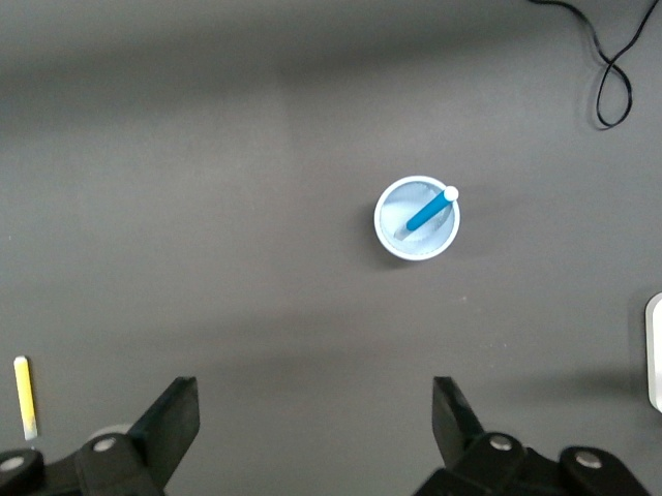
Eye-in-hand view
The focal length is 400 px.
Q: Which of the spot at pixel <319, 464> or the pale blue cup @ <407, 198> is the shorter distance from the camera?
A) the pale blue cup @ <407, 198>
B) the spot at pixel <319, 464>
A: A
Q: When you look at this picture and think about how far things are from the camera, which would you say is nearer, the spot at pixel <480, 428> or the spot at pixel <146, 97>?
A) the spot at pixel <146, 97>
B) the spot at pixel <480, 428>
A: B
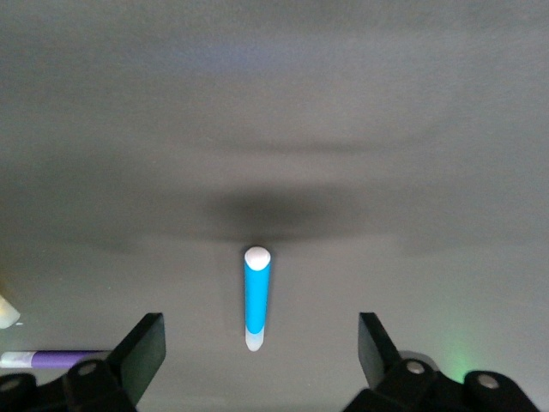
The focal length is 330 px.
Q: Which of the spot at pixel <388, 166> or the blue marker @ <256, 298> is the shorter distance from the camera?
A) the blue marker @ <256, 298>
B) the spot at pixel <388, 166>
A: B
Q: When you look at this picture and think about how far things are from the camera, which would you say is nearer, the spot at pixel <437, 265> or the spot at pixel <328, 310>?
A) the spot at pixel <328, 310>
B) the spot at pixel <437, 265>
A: B
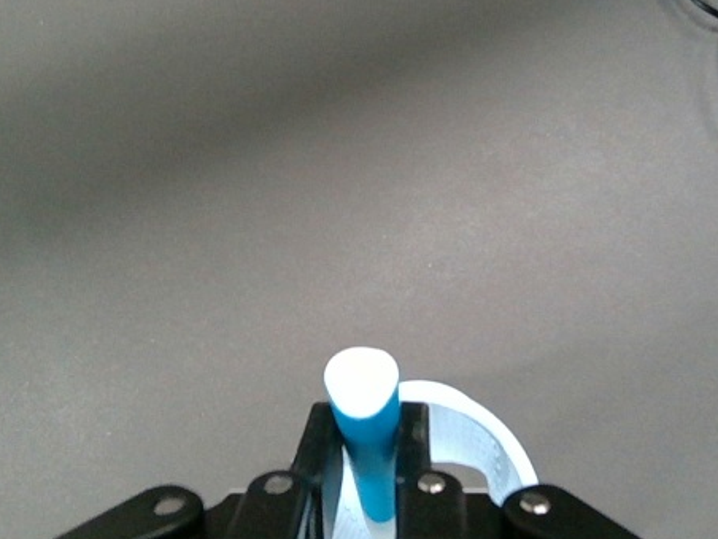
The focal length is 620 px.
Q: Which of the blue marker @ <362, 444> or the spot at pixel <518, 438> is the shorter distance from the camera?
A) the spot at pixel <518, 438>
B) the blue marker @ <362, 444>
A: B
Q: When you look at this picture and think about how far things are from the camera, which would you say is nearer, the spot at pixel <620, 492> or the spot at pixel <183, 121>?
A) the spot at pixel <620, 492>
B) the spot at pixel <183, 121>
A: A
